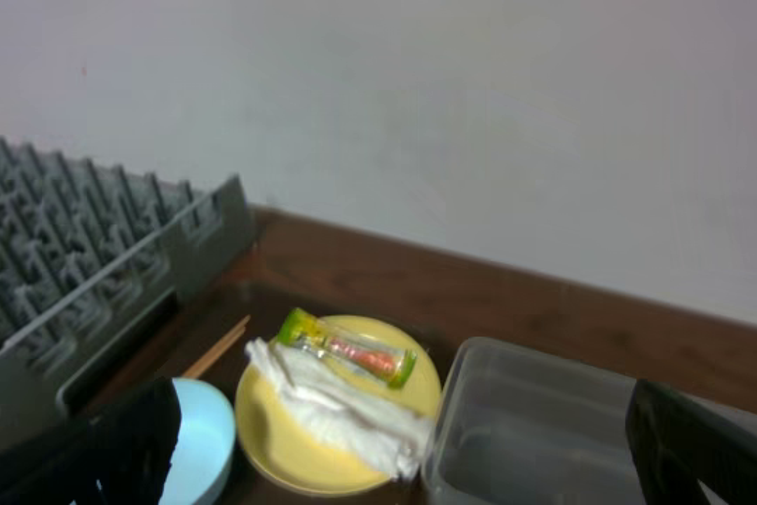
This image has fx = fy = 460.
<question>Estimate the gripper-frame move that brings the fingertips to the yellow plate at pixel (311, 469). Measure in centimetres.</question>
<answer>Left 7.2 centimeters / down 24.9 centimeters / forward 19.3 centimeters</answer>
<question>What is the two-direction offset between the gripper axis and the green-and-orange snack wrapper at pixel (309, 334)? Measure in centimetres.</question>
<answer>Left 9.0 centimeters / down 19.5 centimeters</answer>
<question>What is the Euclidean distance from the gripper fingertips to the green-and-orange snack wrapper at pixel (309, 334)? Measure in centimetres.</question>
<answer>37.6 centimeters</answer>
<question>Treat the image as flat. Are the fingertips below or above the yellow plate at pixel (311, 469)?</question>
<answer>Above</answer>
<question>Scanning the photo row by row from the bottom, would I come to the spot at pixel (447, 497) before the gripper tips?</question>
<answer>Yes</answer>
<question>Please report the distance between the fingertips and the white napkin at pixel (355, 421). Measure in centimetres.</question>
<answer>30.3 centimeters</answer>
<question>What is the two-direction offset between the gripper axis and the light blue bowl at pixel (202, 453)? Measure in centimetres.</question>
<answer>Left 16.5 centimeters / down 24.3 centimeters</answer>
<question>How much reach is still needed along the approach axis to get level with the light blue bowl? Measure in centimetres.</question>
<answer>20.3 centimeters</answer>
